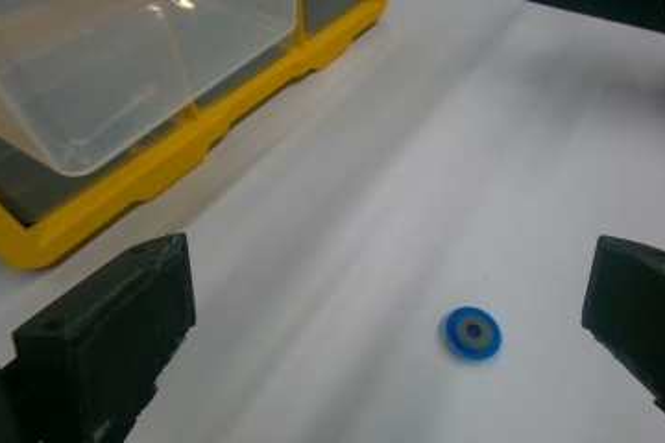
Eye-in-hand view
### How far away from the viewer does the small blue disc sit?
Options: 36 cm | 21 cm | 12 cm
21 cm

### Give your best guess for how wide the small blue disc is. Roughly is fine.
3 cm

